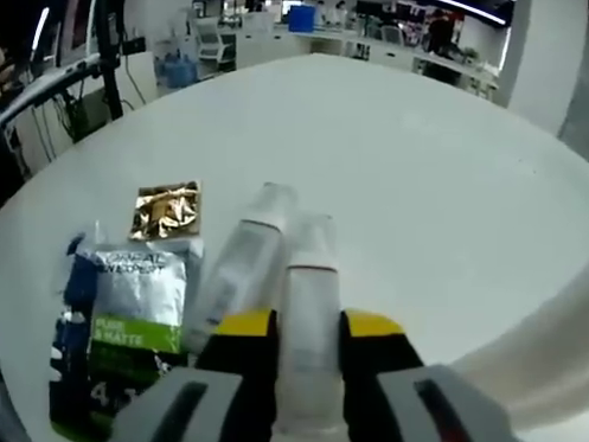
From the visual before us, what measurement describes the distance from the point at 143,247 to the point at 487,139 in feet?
1.745

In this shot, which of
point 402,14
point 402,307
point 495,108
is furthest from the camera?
point 402,14

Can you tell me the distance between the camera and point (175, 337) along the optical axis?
118mm

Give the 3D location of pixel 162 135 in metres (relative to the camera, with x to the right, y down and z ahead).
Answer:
(-0.182, -0.113, 0.292)

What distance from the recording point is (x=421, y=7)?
9.005ft

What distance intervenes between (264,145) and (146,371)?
0.243 m

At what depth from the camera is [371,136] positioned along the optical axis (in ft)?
0.965

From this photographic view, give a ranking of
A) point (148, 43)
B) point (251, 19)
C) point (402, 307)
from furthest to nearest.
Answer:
point (148, 43), point (251, 19), point (402, 307)

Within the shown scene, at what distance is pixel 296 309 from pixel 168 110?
0.403 meters

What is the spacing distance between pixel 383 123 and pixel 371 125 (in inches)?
0.92

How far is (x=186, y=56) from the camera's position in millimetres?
2733

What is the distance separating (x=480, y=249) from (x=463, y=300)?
0.059 m

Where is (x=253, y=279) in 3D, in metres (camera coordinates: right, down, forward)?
(-0.023, 0.032, 0.132)

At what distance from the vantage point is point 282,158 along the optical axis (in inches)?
9.86

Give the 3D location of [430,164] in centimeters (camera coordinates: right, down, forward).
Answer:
(16.0, -6.5, 25.5)

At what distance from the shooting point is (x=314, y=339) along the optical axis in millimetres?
99

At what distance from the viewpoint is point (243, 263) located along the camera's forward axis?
14.0 centimetres

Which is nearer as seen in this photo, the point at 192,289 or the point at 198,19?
the point at 192,289

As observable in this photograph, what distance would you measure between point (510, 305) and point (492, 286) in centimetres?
2.3

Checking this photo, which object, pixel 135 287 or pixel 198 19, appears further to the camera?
pixel 198 19

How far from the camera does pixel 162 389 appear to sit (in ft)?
0.172

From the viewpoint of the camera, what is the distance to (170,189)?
211 millimetres

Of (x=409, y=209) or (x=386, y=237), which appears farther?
(x=409, y=209)
